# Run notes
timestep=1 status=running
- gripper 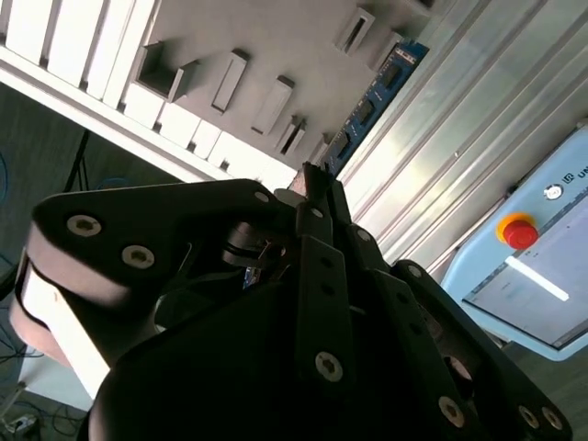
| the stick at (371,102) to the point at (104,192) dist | 11.0 cm. |
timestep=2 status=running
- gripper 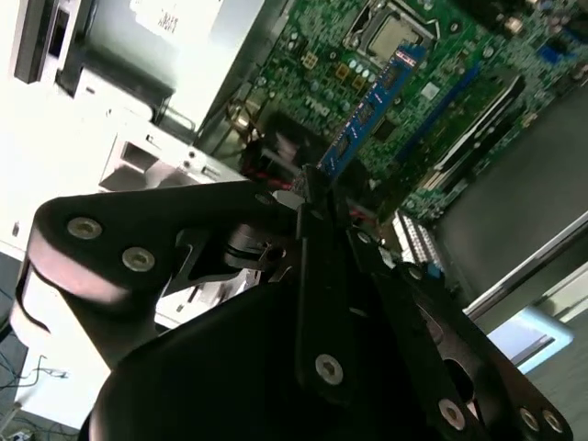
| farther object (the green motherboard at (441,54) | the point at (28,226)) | The point at (28,226). |
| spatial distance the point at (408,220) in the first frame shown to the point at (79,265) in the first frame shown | 38.9 cm. |
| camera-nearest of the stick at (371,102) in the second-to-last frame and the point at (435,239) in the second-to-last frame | The stick at (371,102) in the second-to-last frame. |
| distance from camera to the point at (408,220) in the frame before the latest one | 41.6 cm. |
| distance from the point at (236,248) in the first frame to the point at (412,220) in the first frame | 34.2 cm. |
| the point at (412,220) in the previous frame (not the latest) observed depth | 41.7 cm. |
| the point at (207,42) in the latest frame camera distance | 20.1 cm. |
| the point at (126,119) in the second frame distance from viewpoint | 21.3 cm. |
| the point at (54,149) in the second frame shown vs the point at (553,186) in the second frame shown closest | The point at (553,186) in the second frame shown. |
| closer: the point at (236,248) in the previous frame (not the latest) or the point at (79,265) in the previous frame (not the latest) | The point at (79,265) in the previous frame (not the latest). |
